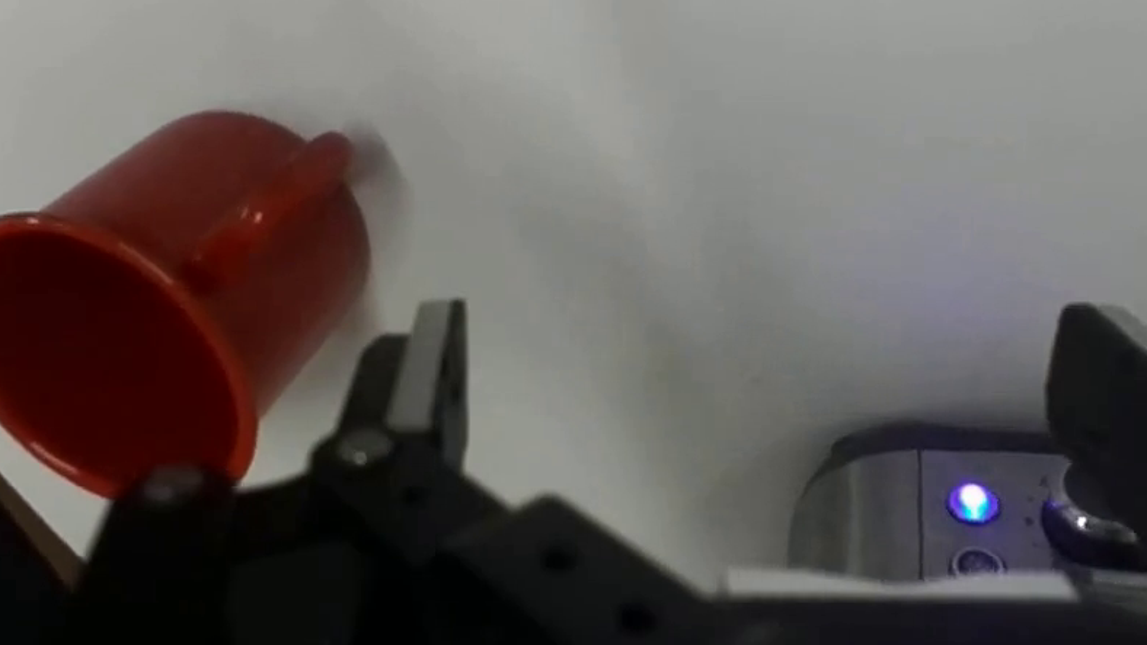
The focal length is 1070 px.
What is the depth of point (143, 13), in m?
0.314
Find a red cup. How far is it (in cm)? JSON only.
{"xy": [160, 235], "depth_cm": 25.8}
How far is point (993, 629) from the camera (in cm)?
9.1
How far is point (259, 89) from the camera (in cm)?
31.3
